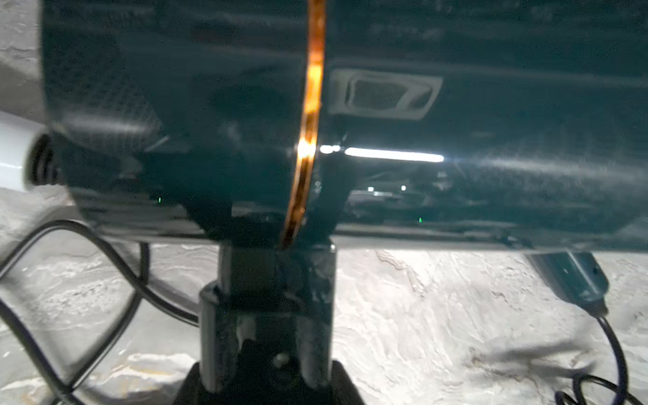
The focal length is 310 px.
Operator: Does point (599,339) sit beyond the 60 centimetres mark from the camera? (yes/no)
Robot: no
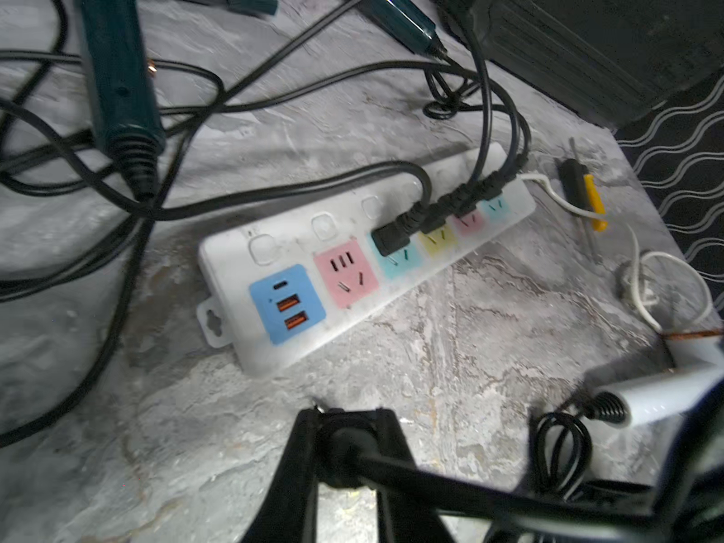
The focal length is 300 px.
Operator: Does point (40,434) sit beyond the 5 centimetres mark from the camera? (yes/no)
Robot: yes
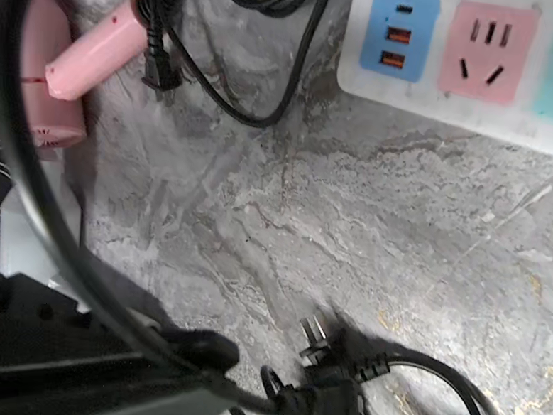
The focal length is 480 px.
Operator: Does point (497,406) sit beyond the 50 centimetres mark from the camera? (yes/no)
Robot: no
